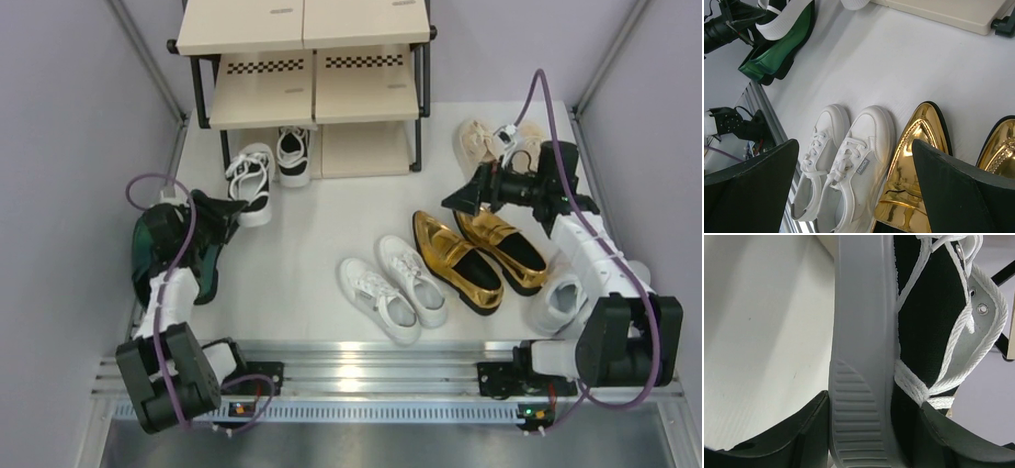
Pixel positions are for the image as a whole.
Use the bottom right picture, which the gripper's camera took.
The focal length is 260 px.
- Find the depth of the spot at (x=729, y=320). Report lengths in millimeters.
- The depth is 222mm.
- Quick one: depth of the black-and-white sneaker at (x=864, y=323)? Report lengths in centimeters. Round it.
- It's 13cm away.
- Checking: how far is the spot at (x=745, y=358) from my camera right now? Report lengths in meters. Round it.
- Estimated at 0.24m.
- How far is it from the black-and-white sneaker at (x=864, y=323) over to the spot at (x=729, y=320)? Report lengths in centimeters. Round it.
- Somewhere around 15cm.
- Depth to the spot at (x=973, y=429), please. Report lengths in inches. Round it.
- 36in or so.
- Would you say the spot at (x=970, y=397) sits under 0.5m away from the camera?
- No
